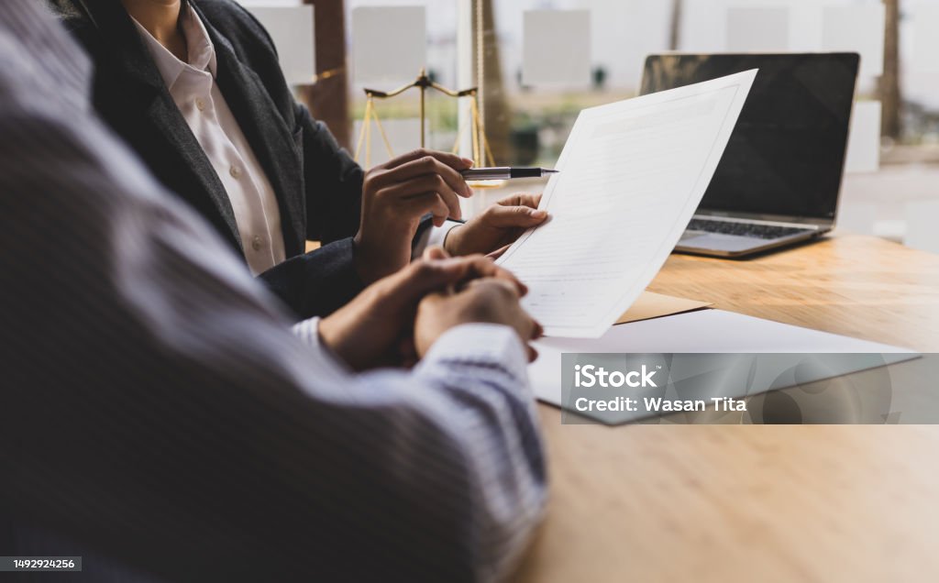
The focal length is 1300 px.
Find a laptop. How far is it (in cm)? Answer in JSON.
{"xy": [769, 148], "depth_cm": 163.1}
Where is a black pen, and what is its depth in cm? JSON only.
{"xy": [505, 172], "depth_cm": 127.8}
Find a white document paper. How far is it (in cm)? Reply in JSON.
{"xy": [698, 341], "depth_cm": 109.8}
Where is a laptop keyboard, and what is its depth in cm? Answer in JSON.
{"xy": [744, 229], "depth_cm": 160.4}
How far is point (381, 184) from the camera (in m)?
1.301
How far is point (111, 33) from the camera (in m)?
1.296
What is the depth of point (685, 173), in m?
1.058
